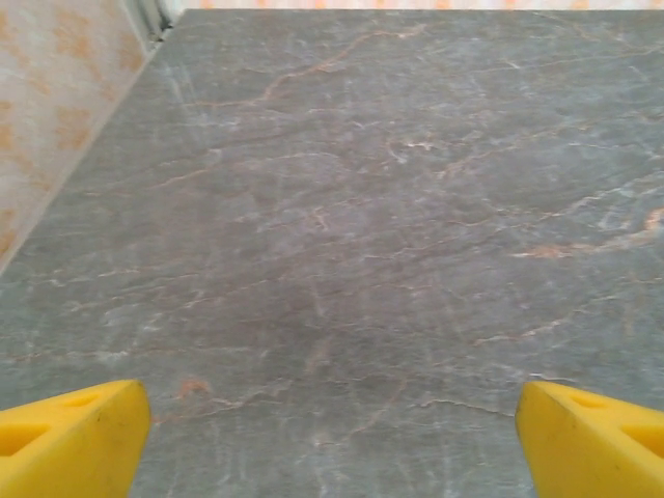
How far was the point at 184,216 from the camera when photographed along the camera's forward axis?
314mm

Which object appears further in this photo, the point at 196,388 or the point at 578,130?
the point at 578,130

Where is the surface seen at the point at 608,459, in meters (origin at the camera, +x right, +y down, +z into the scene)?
(0.046, 0.034, 0.065)

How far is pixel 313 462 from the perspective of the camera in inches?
8.35

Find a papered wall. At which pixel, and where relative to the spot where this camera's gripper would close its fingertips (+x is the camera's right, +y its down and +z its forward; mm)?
[52,104], offset (-268, -176, 299)

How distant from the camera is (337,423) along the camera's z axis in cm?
22.2

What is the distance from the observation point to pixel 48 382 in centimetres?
24.9

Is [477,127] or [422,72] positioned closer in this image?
[477,127]

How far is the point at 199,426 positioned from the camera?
0.227 metres

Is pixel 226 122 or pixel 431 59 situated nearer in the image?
pixel 226 122

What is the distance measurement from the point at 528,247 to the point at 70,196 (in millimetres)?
358

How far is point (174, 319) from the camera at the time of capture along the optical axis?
26.5cm

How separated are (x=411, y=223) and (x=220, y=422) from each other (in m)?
0.178

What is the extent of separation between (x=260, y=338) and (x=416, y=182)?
0.536ft

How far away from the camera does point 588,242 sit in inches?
10.59

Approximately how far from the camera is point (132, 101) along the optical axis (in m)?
0.404

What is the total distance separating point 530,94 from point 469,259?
0.611 ft

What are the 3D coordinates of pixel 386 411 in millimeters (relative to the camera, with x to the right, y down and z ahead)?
(33, 88, 223)
